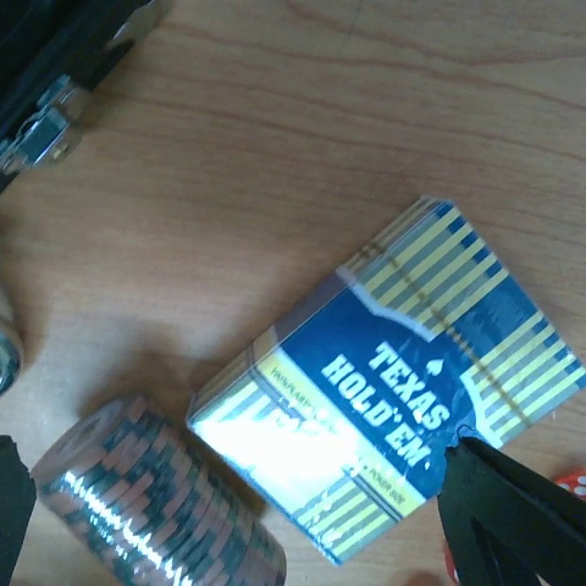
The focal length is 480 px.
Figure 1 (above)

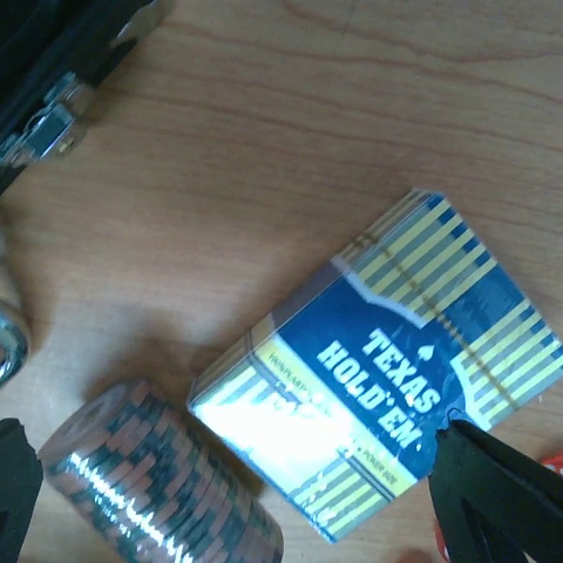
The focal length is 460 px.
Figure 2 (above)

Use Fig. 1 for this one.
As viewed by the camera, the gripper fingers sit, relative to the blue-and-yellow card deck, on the left.
